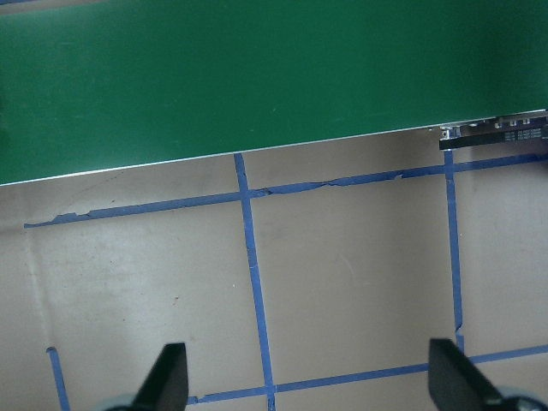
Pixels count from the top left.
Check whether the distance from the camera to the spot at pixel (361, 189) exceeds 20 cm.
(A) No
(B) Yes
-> (B)
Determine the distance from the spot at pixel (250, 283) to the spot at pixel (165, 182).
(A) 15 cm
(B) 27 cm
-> (A)
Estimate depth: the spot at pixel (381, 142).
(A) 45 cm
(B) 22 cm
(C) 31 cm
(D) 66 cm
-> (A)
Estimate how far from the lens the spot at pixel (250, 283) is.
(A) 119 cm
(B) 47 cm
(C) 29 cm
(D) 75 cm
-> (B)
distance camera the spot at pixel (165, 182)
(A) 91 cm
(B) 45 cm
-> (B)
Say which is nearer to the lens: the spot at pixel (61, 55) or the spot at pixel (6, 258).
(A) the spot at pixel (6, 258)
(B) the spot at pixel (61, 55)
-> (B)
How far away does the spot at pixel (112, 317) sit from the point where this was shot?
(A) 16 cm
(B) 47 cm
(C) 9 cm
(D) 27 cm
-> (B)
